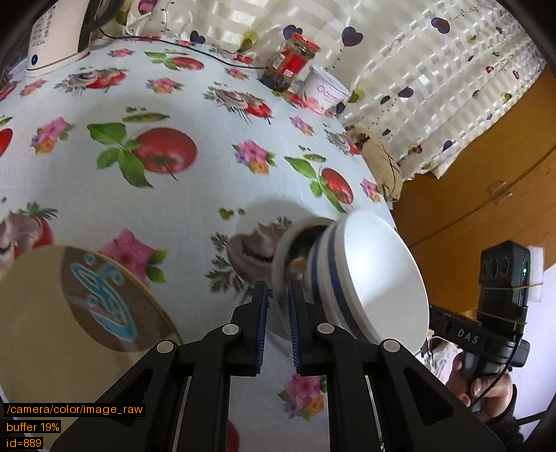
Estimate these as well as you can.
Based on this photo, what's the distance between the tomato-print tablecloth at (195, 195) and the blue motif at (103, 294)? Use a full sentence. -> Going straight from the tomato-print tablecloth at (195, 195) to the blue motif at (103, 294) covers 0.114 meters.
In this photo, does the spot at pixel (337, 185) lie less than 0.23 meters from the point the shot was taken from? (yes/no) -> no
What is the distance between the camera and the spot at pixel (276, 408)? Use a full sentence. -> The spot at pixel (276, 408) sits 0.127 meters from the camera.
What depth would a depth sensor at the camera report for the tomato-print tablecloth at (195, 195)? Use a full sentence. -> The tomato-print tablecloth at (195, 195) has a depth from the camera of 0.173 meters.
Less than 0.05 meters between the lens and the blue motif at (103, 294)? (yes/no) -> no
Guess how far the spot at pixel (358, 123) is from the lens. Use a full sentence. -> Measured from the camera, the spot at pixel (358, 123) is 0.637 meters away.
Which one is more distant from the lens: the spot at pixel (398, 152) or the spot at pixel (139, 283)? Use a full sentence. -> Of the two, the spot at pixel (398, 152) and the spot at pixel (139, 283), the farther is the spot at pixel (398, 152).
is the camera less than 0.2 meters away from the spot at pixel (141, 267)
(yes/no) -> yes
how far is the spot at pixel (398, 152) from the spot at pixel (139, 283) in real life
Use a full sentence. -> The real-world distance between the spot at pixel (139, 283) and the spot at pixel (398, 152) is approximately 1.006 meters.
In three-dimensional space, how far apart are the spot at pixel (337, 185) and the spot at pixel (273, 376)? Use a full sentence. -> The spot at pixel (273, 376) lies at a distance from the spot at pixel (337, 185) of about 0.267 meters.
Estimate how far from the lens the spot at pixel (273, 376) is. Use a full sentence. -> As far as I can tell, the spot at pixel (273, 376) is 0.140 meters from the camera.
